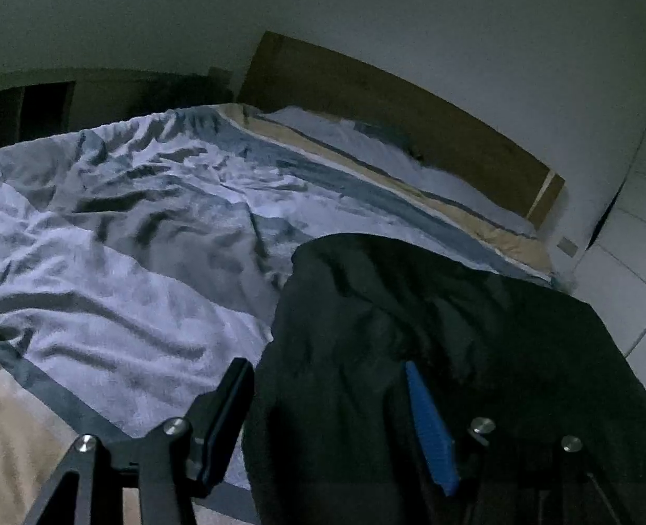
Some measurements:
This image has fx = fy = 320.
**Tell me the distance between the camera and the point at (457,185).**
1.40 meters

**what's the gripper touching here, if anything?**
some dark fabric

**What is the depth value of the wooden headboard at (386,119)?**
1.54 meters

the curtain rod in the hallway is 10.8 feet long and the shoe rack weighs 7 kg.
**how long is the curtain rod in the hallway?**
10.8 feet

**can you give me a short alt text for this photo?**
robot gripper by an unmade bed in a dim room

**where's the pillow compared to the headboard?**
the pillow is next to the headboard, at the head of the bed.

